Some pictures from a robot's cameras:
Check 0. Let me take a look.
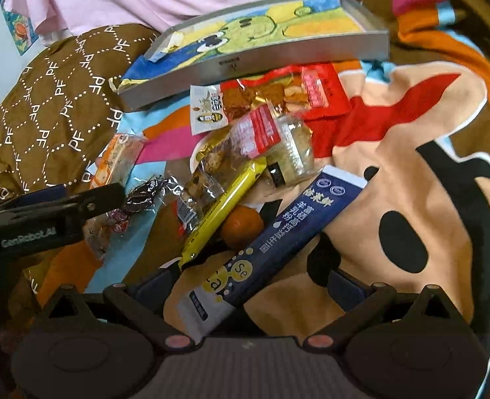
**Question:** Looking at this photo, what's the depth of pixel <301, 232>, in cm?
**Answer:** 16.7 cm

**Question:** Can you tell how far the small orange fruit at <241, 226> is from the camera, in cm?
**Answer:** 19.2 cm

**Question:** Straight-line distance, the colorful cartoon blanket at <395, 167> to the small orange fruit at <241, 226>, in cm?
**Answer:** 13.3 cm

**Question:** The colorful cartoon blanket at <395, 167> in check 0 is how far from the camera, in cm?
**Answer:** 16.5 cm

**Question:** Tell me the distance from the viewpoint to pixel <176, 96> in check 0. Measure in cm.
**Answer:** 31.9 cm

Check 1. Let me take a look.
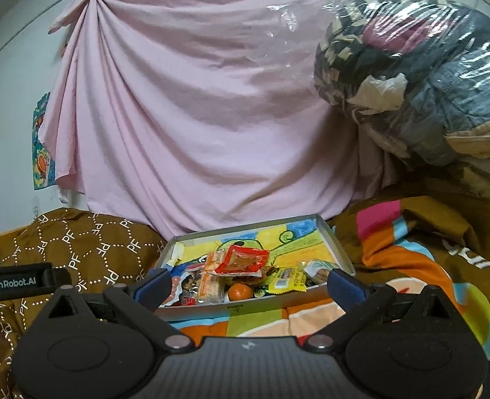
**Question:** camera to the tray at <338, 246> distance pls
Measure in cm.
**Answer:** 40.6 cm

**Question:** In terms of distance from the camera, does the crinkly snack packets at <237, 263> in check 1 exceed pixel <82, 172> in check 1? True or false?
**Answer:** false

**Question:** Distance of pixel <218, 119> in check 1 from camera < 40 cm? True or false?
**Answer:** false

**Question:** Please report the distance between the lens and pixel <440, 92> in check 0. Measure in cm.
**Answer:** 14.9 cm

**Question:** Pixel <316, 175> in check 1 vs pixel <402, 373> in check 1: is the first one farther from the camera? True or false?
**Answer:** true

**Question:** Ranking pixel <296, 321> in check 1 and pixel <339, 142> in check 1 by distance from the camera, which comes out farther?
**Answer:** pixel <339, 142> in check 1

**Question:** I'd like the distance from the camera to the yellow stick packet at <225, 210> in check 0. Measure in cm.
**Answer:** 18.6 cm

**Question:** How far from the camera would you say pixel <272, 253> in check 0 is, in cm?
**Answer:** 16.4 cm

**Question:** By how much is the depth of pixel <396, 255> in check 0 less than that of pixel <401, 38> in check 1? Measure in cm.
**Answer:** 13.8 cm

